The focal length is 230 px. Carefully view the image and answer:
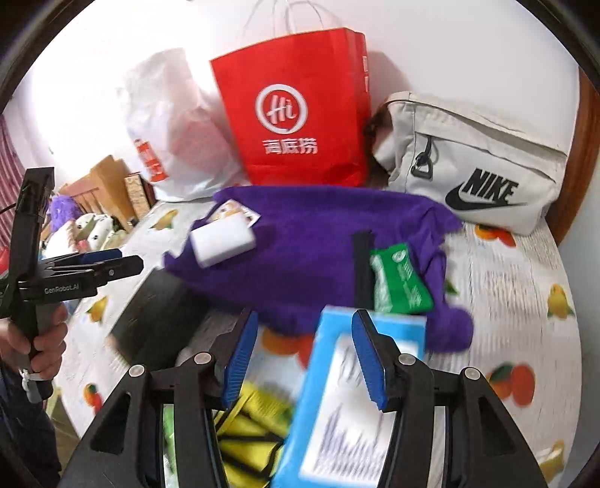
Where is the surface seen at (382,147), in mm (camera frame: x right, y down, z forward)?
(122, -171, 323)

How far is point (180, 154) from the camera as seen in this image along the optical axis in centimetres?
34.3

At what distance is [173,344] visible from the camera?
218mm

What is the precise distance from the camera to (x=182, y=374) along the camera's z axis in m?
0.063

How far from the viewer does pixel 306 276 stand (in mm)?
282

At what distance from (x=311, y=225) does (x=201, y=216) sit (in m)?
0.225

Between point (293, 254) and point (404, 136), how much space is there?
23.9 cm

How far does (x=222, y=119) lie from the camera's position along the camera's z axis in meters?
0.436

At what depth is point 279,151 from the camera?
0.361 m

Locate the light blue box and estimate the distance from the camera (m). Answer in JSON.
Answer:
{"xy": [338, 405], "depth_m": 0.136}

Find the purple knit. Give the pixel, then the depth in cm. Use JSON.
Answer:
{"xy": [311, 255], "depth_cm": 30.3}

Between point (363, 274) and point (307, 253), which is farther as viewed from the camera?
point (307, 253)

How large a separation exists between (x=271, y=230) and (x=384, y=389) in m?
0.304

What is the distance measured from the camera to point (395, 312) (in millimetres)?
196

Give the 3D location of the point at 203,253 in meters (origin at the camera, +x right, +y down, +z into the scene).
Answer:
(-0.137, -0.002, 0.289)

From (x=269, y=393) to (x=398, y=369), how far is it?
175 millimetres

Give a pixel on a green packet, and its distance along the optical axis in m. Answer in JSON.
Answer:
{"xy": [399, 280], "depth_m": 0.233}

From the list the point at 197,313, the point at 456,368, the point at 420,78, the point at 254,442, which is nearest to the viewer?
the point at 254,442

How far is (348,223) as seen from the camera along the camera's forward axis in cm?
33.1

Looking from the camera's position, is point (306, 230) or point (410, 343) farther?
point (306, 230)

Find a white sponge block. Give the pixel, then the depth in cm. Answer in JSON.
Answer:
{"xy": [223, 240], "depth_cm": 29.2}
